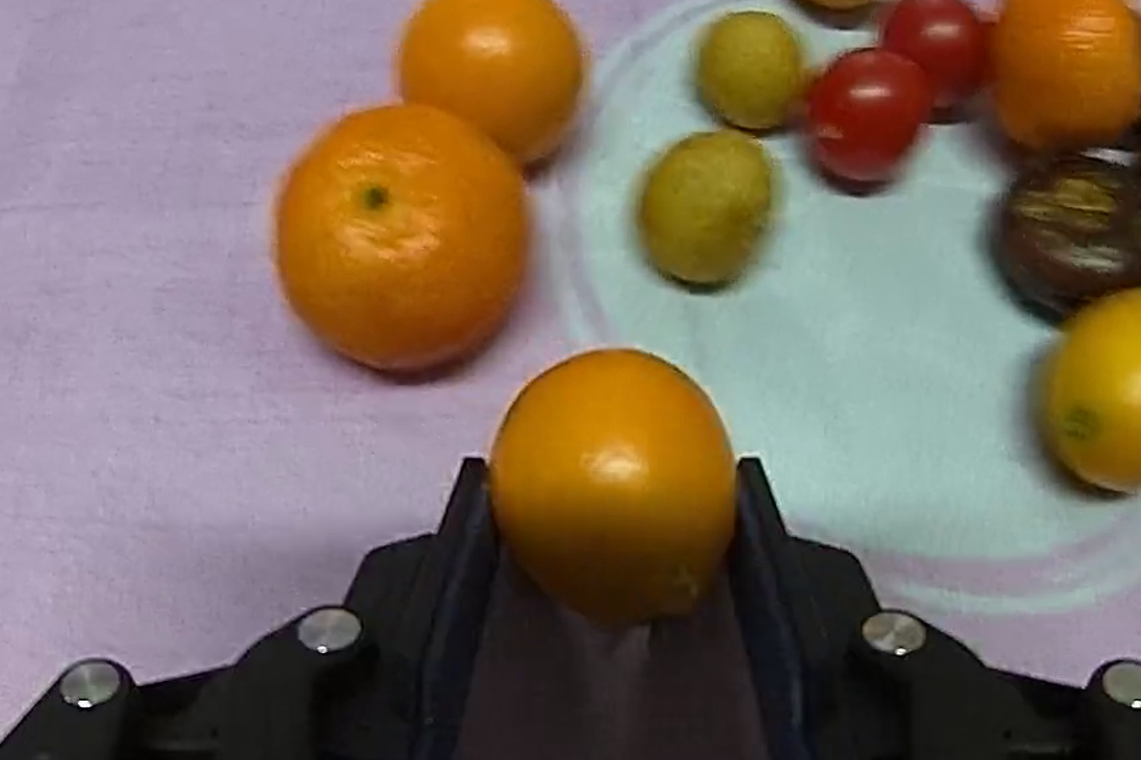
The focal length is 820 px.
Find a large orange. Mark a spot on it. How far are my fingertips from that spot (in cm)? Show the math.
Where the fingertips would meet: pixel (605, 485), depth ≈ 13.1 cm
Large orange: pixel (398, 242), depth ≈ 11.8 cm
Forward = object depth − fingertip depth = 11.8 − 13.1 = -1.3 cm
Right of the fingertips ≈ -3.1 cm
Down from the fingertips ≈ -3.9 cm
Straight-line distance = √(forward² + right² + down²) = √((-1.3)² + (-3.1)² + (-3.9)²) = 5.1 cm
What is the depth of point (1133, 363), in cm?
11.8
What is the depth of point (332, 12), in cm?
18.5
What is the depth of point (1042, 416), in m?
0.145
